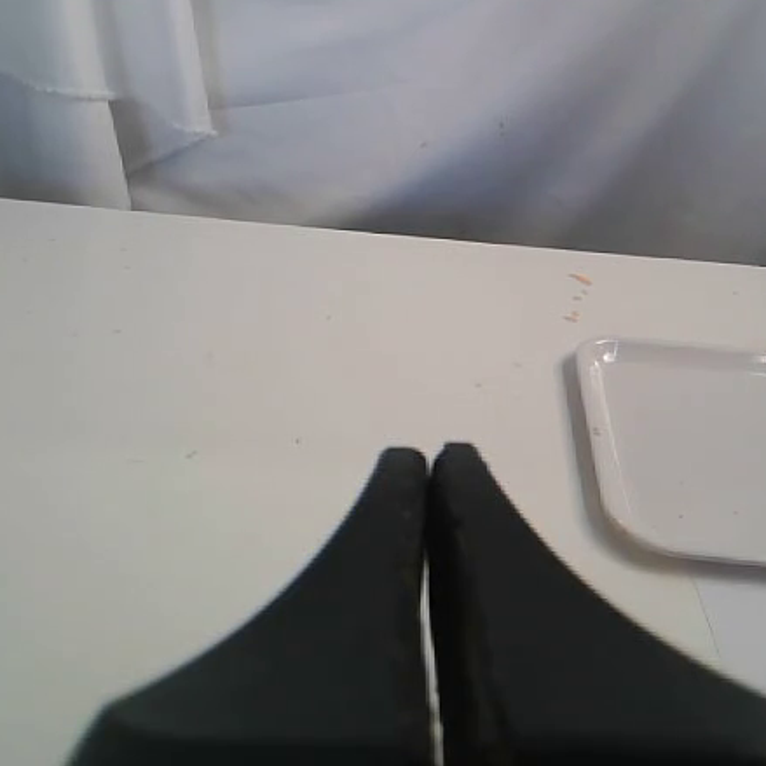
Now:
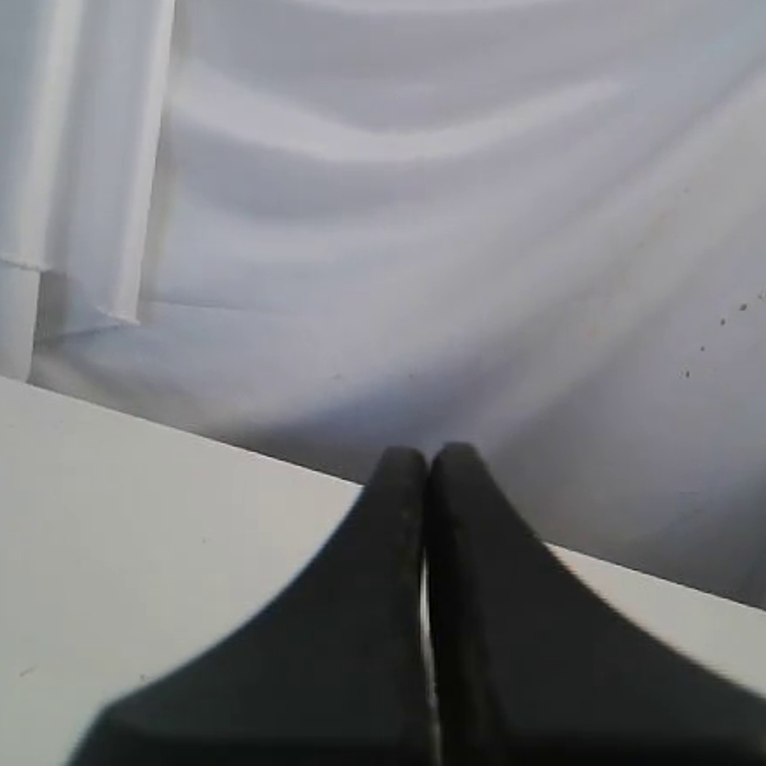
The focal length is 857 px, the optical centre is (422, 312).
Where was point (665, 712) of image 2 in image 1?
on the gripper
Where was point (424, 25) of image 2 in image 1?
out of view
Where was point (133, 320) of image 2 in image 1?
[210, 130]
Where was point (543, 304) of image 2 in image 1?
[629, 11]
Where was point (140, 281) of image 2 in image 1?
[206, 90]
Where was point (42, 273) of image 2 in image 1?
[110, 102]
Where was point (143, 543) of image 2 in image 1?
[272, 331]
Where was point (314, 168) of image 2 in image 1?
out of view
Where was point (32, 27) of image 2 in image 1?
out of view
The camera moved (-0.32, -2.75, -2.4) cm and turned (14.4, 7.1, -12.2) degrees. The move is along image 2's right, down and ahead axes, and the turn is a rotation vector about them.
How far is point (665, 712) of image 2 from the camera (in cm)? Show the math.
Match in image 1: it moves with the camera, so can't triangulate
Depth ≈ 5.7 cm
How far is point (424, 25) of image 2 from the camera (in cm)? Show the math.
Match in image 1: out of view, so can't triangulate
Depth ≈ 81.3 cm
